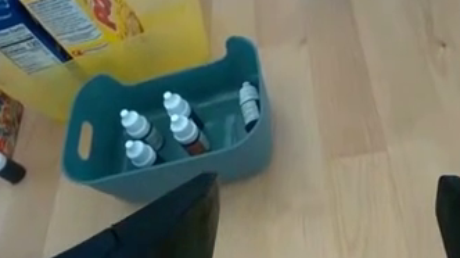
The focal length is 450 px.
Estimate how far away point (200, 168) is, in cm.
31.1
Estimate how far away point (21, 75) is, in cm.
39.1
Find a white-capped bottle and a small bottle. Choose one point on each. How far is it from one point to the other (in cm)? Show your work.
White-capped bottle: pixel (178, 106), depth ≈ 34.9 cm
Small bottle: pixel (140, 131), depth ≈ 35.5 cm
Difference in the image plane ≈ 3.7 cm
Depth difference = 35.5 − 34.9 = 0.6 cm
Total distance = √(difference in the image plane² + depth difference²) = √(3.7² + 0.6²) = 3.7 cm
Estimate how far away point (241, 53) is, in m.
0.35
